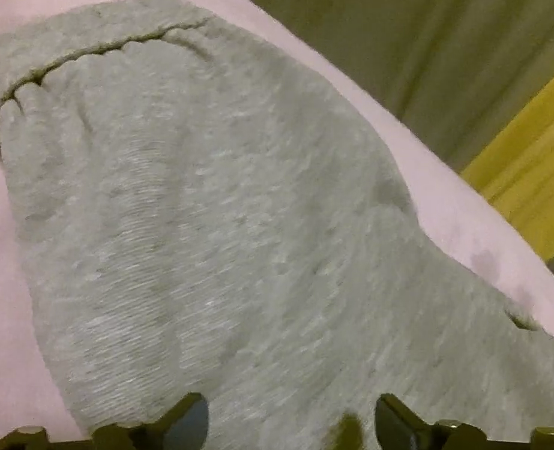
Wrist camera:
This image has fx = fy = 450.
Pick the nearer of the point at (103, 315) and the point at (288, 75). The point at (103, 315)
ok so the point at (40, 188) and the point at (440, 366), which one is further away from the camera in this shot The point at (440, 366)
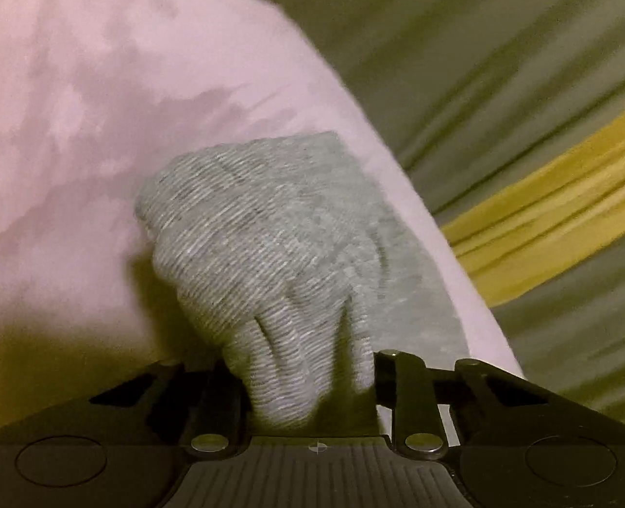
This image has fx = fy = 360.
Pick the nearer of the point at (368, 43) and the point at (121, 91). The point at (121, 91)
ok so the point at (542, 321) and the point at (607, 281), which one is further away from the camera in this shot The point at (542, 321)
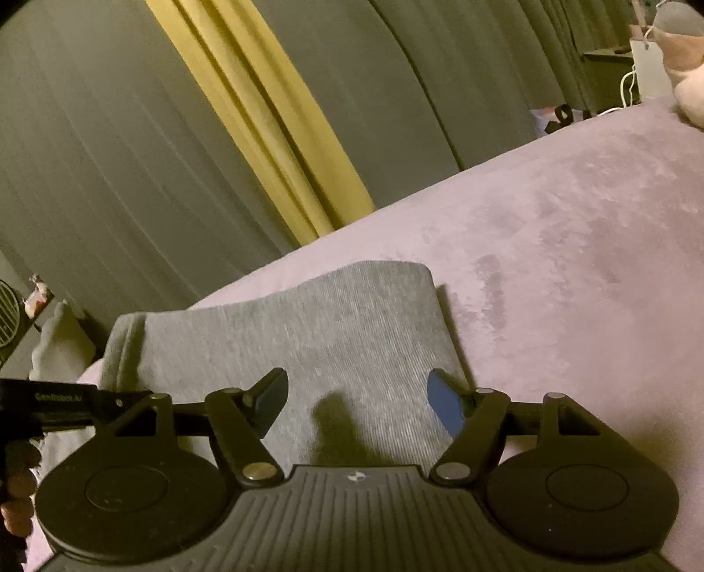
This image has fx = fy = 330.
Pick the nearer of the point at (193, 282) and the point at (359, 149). The point at (359, 149)
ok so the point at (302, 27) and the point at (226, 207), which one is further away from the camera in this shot The point at (226, 207)
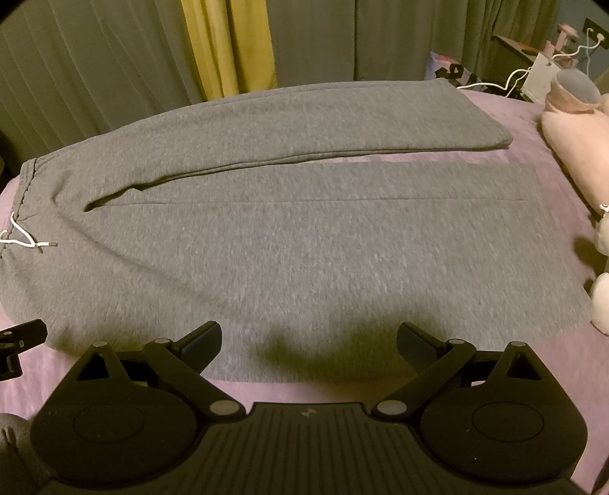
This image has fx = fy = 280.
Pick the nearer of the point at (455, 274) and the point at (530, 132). The point at (455, 274)
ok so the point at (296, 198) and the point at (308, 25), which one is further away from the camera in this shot The point at (308, 25)
